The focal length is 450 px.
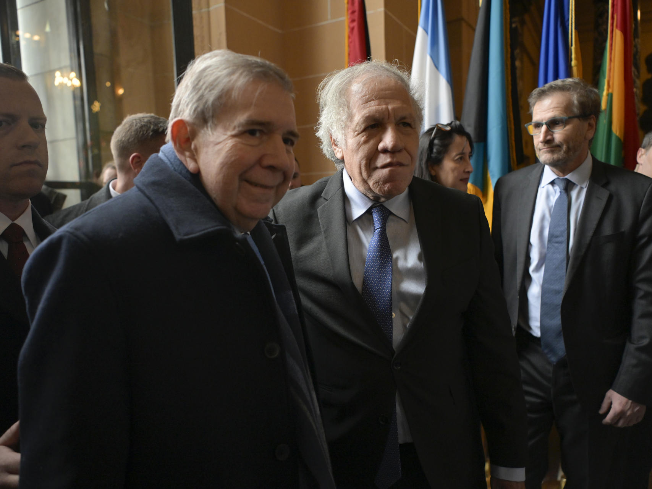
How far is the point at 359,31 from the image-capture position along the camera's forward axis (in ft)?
10.0

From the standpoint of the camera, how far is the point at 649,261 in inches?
76.5

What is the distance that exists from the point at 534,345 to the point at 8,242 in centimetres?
211

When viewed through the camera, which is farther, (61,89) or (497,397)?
(61,89)

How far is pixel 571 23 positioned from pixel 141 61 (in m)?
2.98

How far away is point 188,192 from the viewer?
0.86 meters

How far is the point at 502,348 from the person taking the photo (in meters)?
1.36

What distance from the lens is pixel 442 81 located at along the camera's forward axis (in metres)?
3.29

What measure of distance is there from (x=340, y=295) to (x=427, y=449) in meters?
0.48

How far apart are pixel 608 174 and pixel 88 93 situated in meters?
3.04

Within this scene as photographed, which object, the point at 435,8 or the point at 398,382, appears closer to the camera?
the point at 398,382

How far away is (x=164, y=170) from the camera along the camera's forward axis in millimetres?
883

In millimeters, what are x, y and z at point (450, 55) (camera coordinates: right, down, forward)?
(1057, -1603, 3858)

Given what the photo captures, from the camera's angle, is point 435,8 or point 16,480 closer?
point 16,480

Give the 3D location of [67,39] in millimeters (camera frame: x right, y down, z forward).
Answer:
(-1646, -1306, 2908)

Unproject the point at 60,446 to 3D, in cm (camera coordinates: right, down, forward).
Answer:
(-41, 31, 70)

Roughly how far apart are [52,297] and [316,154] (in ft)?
9.41

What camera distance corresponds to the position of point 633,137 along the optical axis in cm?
320

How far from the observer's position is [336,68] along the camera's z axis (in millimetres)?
3287

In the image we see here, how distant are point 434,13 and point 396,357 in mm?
2966

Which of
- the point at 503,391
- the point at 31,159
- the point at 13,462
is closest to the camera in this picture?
the point at 13,462

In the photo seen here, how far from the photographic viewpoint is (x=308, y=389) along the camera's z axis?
0.99 meters

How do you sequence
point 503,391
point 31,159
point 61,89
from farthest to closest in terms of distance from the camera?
point 61,89 → point 503,391 → point 31,159
